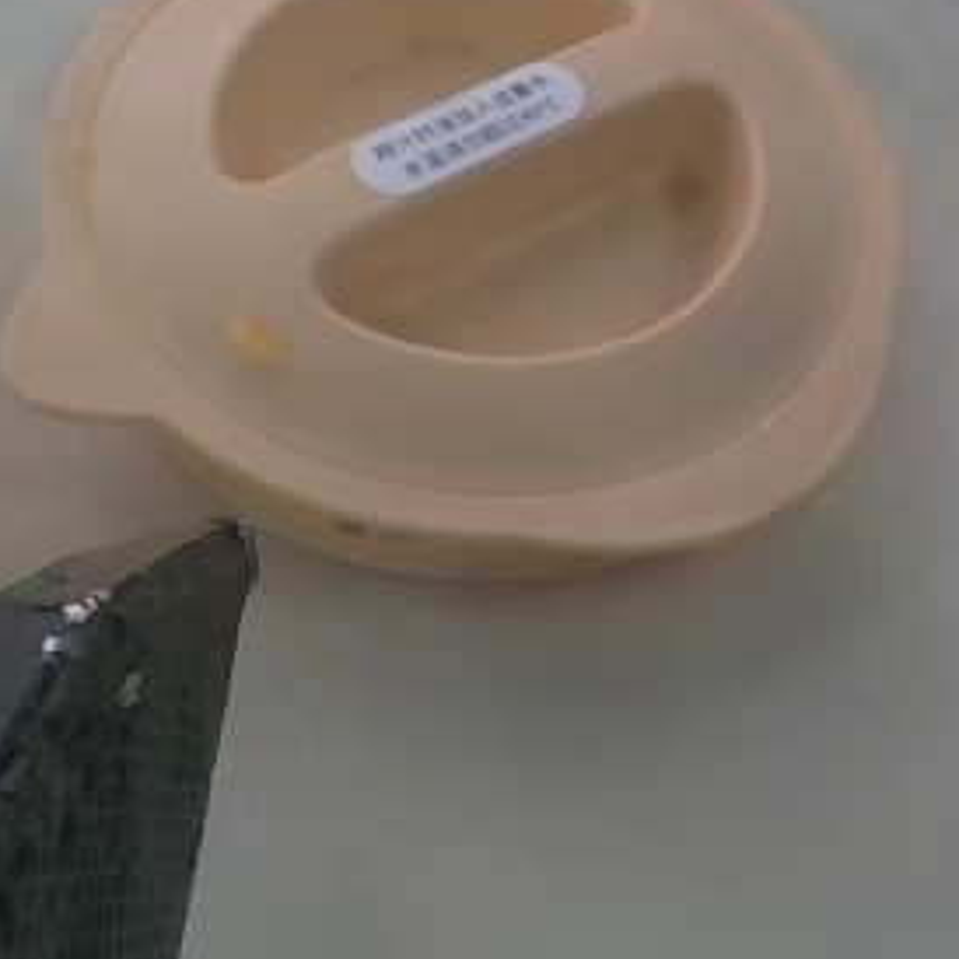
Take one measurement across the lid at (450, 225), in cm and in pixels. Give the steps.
Physical span ≈ 12.7 cm
Edge pixels: (51, 136), (888, 324)
Span in pixels = √((888 - 51)² + (324 - 136)²) = 858 px
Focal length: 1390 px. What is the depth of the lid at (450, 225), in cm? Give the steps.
Depth = focal length · physical span / span in pixels = 1390 · 12.7 / 858 = 20.6 cm
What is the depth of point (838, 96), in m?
0.233
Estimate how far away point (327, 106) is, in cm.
21.9
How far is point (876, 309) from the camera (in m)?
0.209
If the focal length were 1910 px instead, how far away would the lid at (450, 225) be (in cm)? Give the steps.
Depth = focal length · physical span / span in pixels = 1910 · 12.7 / 858 = 28.3 cm
